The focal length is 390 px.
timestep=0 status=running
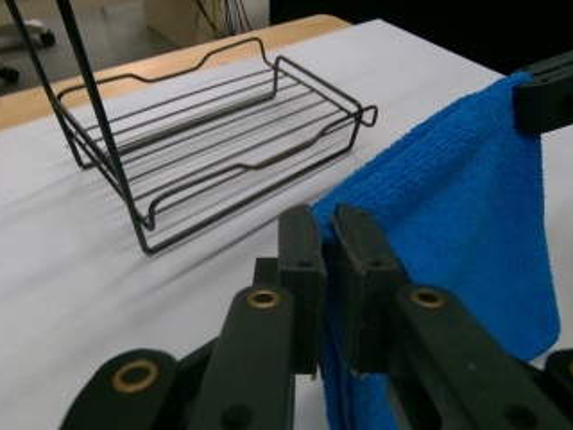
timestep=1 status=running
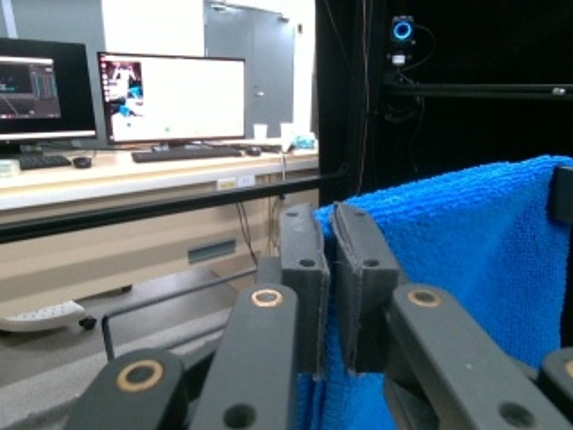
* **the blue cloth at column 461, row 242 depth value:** 6.1 inches
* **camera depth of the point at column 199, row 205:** 44.0 inches
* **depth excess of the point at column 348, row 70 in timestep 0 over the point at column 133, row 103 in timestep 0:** 3.5 inches
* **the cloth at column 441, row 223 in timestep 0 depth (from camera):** 5.9 inches
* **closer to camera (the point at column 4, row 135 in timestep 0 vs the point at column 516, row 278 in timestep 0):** the point at column 516, row 278 in timestep 0
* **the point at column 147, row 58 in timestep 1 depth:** 61.2 inches
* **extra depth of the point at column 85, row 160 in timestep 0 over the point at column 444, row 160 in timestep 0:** 6.2 inches
